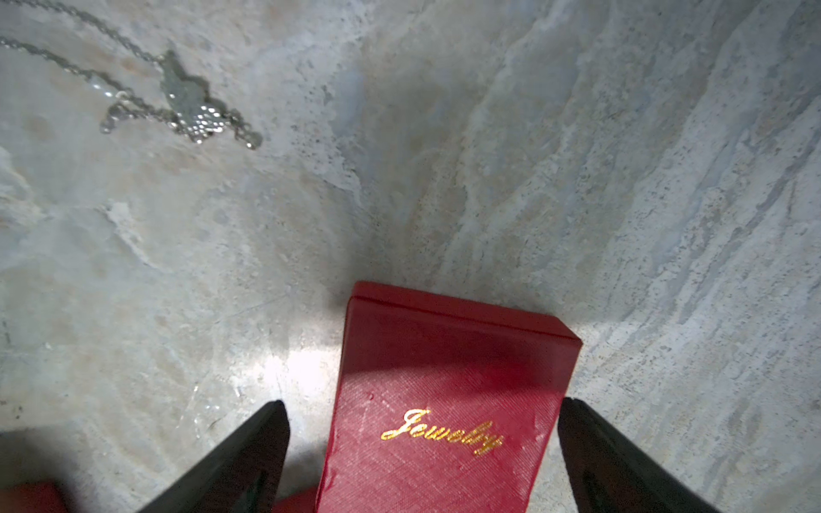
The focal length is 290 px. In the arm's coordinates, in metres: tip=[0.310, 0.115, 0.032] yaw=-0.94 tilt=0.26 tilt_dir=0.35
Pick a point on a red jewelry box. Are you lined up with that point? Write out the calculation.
Red jewelry box: pixel (454, 371)
Going straight down, the gripper lands at: (418, 406)
Gap right in the picture ≈ 0.012 m
Gap up in the picture ≈ 0.012 m
Picture right, in the arm's axes = (cos(yaw), sin(yaw)) = (cos(-0.94), sin(-0.94)) = (0.590, -0.808)
Picture up, in the arm's axes = (-sin(yaw), cos(yaw)) = (0.808, 0.590)
Move = gap right × picture right + gap up × picture up = 0.012 × (0.590, -0.808) + 0.012 × (0.808, 0.590) = (0.017, -0.003) m
Target = tip + move = (0.310, 0.115) + (0.017, -0.003) = (0.327, 0.112) m
Distance to move = √(0.017² + (-0.003)²) = 0.017 m
Lined up (within 0.02 m)? 0.017 < 0.02, so yes
